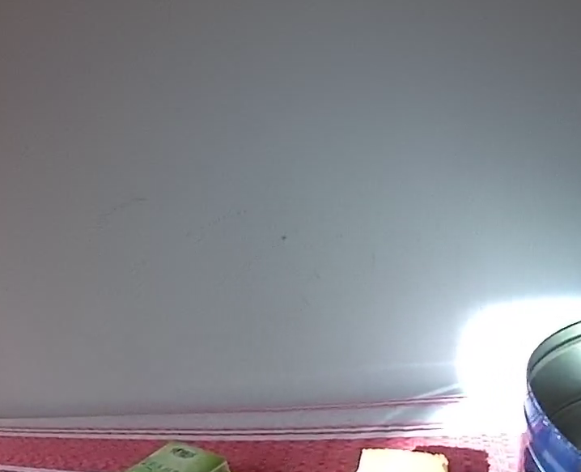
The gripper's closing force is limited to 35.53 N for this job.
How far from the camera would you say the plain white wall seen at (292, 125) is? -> 37.4 centimetres.
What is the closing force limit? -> The closing force limit is 35.53 N.
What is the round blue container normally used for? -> Holding or storing things
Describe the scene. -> A plain pale wall fills most of the view, with a bright glare at the lower right. Along the bottom is a red and white cloth with a green box, a yellow spongy-looking block and part of a round blue container on or near it.
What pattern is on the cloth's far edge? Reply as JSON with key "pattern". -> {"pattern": "stripes"}
